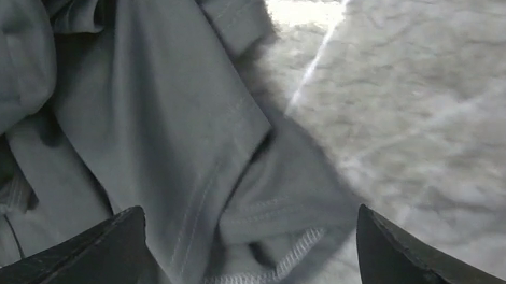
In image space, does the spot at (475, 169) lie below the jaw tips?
Nope.
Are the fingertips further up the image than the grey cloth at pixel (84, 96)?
Nope.
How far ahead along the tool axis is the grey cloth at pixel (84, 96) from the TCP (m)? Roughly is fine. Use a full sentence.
The remaining forward travel before the fingers are even with the grey cloth at pixel (84, 96) is 0.08 m.
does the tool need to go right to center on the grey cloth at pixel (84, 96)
nope
